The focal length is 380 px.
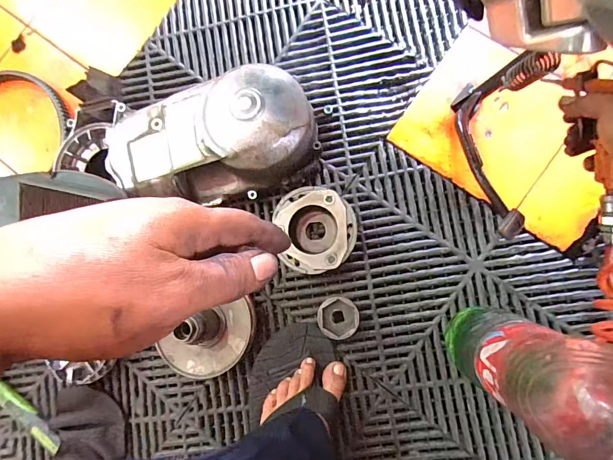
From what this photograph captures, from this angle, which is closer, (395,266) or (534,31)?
(534,31)

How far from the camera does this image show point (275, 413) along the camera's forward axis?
1.585 feet

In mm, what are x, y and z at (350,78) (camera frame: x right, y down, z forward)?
(65, -223, 567)

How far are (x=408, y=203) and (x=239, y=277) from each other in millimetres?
395

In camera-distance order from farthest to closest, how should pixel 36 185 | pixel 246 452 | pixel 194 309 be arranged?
pixel 36 185 → pixel 246 452 → pixel 194 309

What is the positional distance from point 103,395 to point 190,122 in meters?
0.408

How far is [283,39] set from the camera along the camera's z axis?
58.3 cm

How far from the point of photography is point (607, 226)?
0.379 meters

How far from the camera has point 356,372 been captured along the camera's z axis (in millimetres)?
511

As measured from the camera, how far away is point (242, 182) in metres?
0.533

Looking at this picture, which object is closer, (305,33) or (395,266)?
(395,266)

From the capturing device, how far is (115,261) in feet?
0.460

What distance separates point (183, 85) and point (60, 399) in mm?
501

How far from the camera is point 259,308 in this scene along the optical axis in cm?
54.2

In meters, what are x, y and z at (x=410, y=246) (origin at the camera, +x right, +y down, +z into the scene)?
(0.142, 0.022, 0.523)

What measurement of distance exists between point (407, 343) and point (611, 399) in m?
0.279

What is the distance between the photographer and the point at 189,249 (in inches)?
6.71

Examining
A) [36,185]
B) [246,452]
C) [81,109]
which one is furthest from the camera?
[81,109]

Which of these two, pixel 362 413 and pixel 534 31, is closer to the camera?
pixel 534 31

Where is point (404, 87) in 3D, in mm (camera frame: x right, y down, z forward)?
(143, -206, 554)

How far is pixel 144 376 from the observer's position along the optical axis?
55.5 centimetres

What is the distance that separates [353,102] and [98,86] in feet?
1.178

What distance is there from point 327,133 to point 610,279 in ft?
1.237
